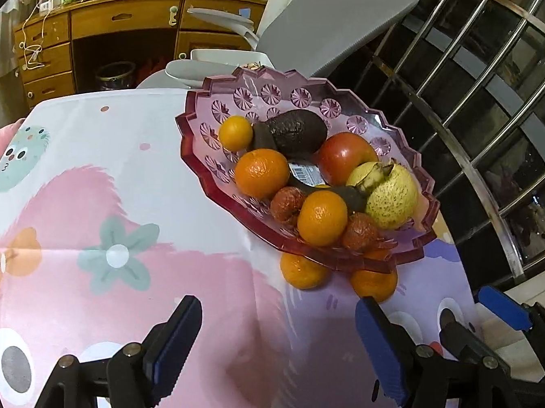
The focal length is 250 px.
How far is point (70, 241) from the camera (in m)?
0.166
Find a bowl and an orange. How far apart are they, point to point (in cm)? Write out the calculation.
Bowl: at (260, 94), depth ≈ 26.9 cm
Orange: at (323, 213), depth ≈ 16.3 cm
Difference in the image plane ≈ 16.5 cm
Depth difference = 26.9 − 16.3 = 10.6 cm
Total distance = √(difference in the image plane² + depth difference²) = √(16.5² + 10.6²) = 19.6 cm
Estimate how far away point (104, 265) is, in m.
0.170
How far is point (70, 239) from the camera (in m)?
0.167
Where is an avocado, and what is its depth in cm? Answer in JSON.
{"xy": [296, 133], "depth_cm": 24.3}
